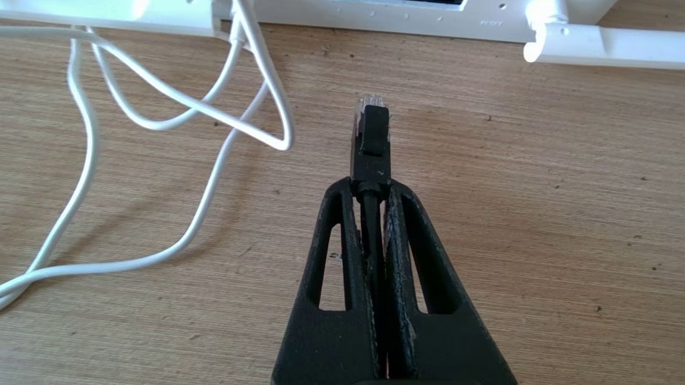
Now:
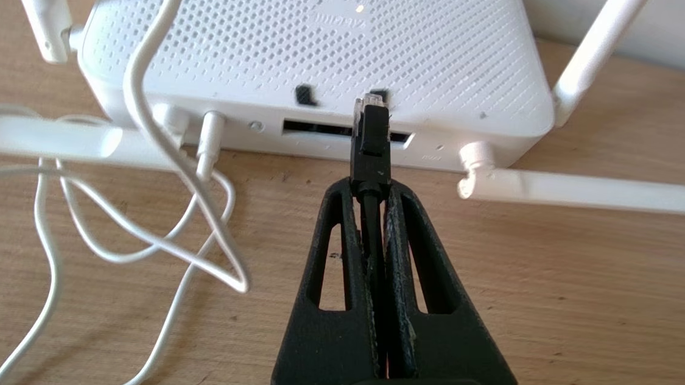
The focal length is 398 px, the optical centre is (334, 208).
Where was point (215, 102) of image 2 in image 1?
out of view
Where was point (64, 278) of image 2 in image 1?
[105, 151]
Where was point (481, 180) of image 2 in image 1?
[552, 36]
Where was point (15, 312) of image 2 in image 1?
[62, 183]
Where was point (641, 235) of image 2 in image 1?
out of view
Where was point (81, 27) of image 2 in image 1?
out of view
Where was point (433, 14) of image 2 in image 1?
out of view
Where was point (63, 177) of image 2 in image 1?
[95, 45]
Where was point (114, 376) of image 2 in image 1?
[160, 244]
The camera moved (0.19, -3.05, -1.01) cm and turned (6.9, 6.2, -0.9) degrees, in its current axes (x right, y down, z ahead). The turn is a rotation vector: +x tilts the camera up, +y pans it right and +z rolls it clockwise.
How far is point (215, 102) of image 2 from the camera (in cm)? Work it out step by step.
Same point in image 1: out of view, so can't triangulate
Depth ≈ 15.0 cm
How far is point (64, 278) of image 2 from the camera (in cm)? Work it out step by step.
Same point in image 1: (105, 151)
Lens distortion: small
Without the rotation = (105, 151) rotated by (-6.9, -6.2, 0.9) degrees = (47, 193)
Disparity in y = 193 - 278 = -85 px
Pixels from centre = 193 - 208 = -15 px
Depth = (focal length × move down - pixels from centre × move ahead) / disparity = (398 × (-3.05) - (-15) × (-1.01)) / (-85) = (-1213.9 - 15.15) / (-85) = -1229.05 / (-85) = 14.5 cm
